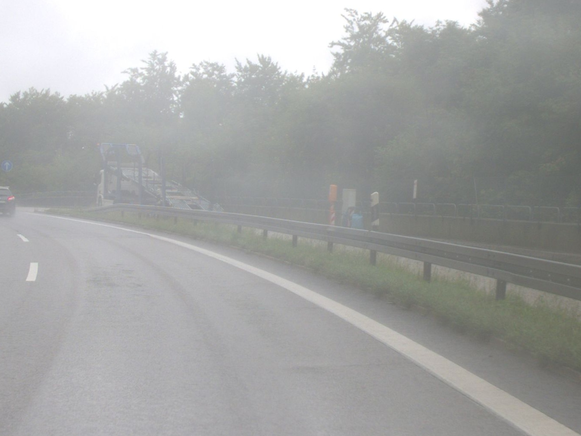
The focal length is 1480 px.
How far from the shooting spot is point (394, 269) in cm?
2348

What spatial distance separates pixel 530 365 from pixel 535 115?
38.8m

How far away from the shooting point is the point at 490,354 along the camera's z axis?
1360 centimetres

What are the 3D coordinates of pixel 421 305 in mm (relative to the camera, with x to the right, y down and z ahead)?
(1622, 1067, 18325)

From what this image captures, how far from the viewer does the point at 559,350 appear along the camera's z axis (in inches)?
496

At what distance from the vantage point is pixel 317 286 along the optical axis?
22.6m

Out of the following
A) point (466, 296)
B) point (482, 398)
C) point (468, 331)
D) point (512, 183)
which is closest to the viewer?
point (482, 398)

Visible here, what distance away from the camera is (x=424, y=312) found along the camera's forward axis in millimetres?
18364

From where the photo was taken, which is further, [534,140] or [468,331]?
[534,140]

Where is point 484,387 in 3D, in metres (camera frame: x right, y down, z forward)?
(1.51, 1.30, 11.54)

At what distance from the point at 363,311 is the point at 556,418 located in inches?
344

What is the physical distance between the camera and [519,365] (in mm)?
12966

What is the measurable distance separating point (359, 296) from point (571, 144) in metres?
34.2

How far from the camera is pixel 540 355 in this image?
13263mm

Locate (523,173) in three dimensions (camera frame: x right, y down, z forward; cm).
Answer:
(874, -165, 5564)

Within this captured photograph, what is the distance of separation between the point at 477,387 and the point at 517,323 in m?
3.10

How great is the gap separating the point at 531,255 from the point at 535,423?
2878 cm

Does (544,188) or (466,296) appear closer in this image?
(466,296)

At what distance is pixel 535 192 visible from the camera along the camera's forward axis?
5102cm

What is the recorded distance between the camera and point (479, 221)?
1779 inches

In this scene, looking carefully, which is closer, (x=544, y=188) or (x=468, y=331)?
(x=468, y=331)

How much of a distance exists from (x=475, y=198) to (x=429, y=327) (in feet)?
137

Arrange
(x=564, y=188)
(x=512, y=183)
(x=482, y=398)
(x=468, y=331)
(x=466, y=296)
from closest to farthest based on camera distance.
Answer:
(x=482, y=398)
(x=468, y=331)
(x=466, y=296)
(x=564, y=188)
(x=512, y=183)
